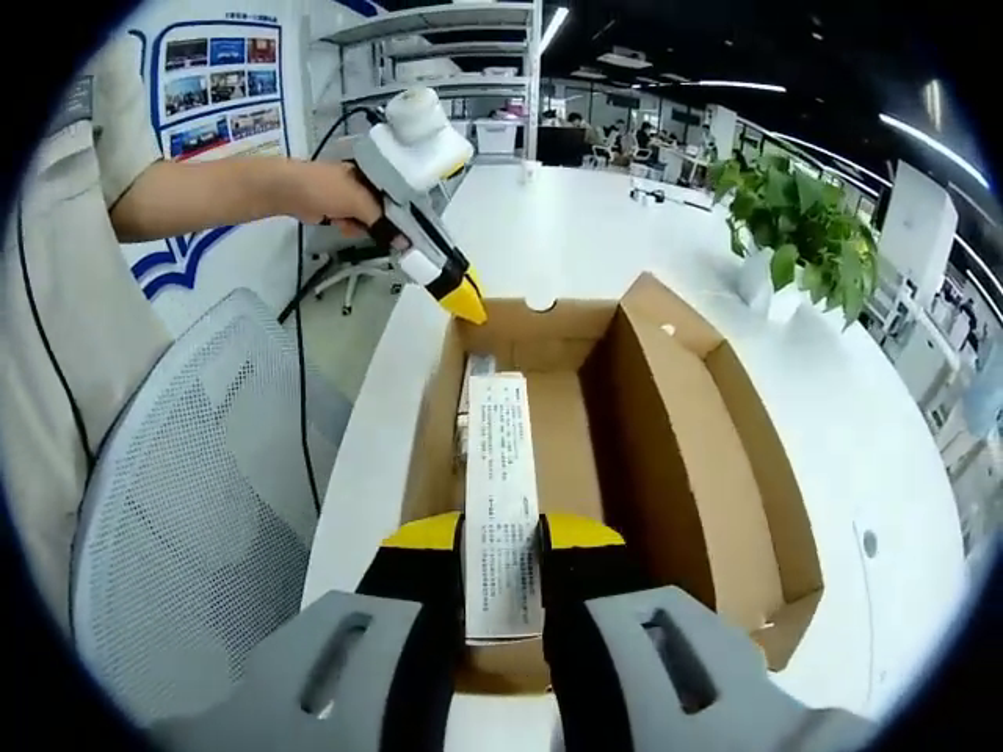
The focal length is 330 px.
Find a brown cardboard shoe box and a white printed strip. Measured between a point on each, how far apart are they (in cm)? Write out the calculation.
Brown cardboard shoe box: pixel (655, 442), depth ≈ 20.8 cm
White printed strip: pixel (503, 508), depth ≈ 11.3 cm
Gap in the image plane ≈ 10.6 cm
Depth gap = 20.8 - 11.3 = 9.5 cm
Straight-line distance = √(gap in the image plane² + depth gap²) = √(10.6² + 9.5²) = 14.2 cm
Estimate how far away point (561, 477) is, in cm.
26.2
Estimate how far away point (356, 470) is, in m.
0.26
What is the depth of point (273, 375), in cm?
23.6
